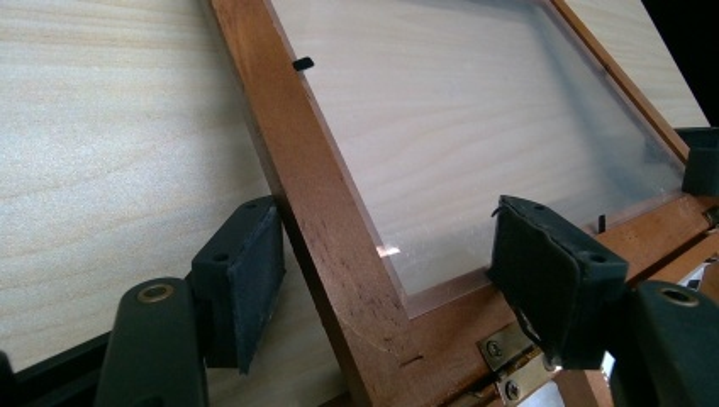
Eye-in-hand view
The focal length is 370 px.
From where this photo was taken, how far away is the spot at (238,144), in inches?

5.0 in

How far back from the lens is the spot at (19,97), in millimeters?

100 mm

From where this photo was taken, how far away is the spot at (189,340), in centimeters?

5.3 cm

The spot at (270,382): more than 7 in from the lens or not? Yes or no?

no

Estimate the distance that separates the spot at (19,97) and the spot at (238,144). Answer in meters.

0.059 m

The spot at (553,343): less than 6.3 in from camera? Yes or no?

yes

